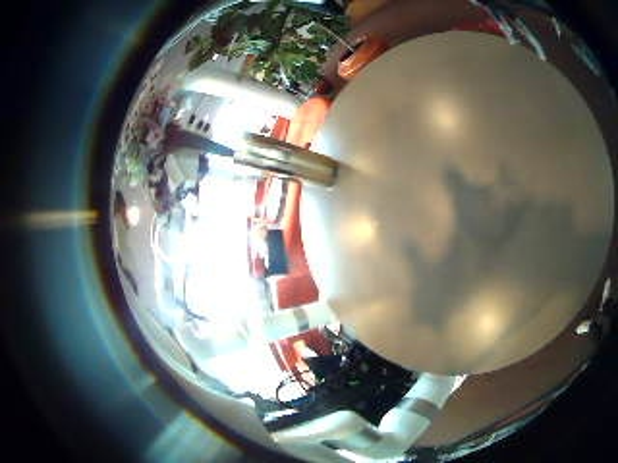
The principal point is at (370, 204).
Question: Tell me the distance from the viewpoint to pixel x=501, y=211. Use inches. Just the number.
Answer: 6.3

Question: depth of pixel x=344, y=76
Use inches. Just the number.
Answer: 49.5

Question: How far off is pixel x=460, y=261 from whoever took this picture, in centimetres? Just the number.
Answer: 19.1

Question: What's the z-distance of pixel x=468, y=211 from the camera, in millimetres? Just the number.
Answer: 194

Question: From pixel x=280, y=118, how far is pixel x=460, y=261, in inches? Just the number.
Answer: 153.8

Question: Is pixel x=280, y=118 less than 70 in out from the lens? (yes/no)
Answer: No.

